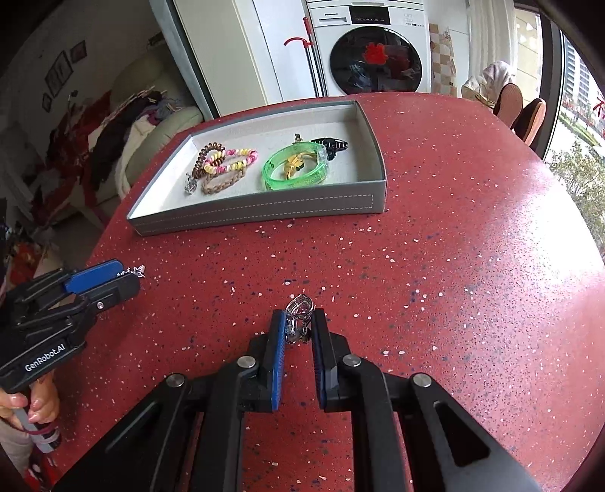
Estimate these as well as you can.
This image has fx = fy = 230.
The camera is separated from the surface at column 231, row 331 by 16.2 cm.
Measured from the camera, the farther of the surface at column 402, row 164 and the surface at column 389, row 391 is the surface at column 402, row 164.
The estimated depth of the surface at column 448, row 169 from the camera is 21.1 cm.
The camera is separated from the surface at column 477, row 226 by 16.3 cm.
